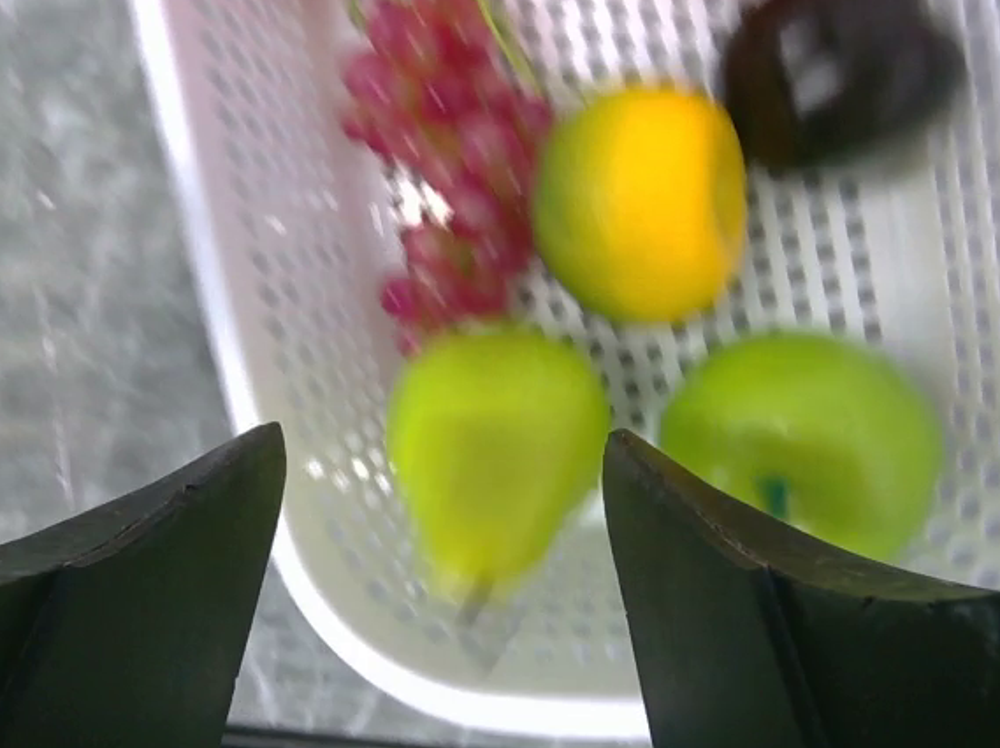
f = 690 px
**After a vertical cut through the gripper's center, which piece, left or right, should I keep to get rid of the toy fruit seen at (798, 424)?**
Left.

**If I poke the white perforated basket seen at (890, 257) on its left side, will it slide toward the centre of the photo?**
No.

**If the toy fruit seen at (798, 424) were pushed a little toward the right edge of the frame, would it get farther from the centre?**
Yes.

